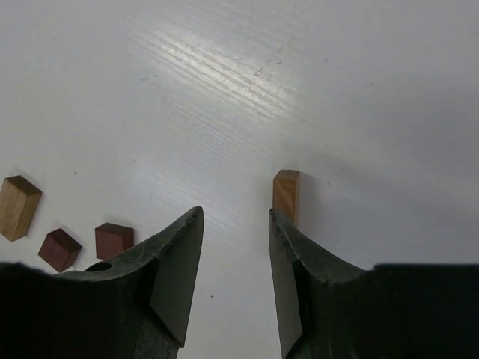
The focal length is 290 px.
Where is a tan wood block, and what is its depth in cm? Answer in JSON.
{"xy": [20, 196], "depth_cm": 26.7}
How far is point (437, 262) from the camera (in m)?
0.202
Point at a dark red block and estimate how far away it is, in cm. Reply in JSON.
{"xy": [60, 250], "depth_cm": 27.0}
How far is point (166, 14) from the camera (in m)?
0.211
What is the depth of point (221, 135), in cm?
22.1
